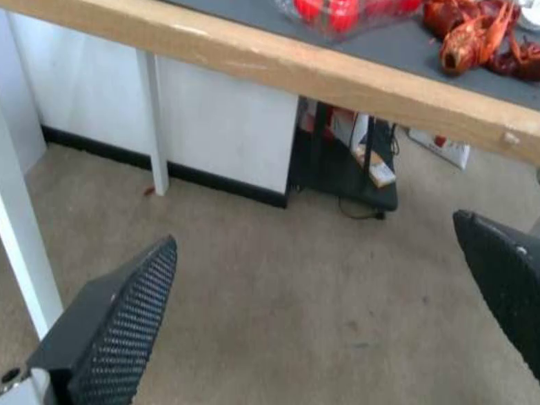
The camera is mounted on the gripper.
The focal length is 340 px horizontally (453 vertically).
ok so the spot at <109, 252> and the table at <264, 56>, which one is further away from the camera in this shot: spot at <109, 252>
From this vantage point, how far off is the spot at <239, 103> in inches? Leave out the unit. 41.2
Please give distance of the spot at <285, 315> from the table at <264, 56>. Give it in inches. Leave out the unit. 30.5
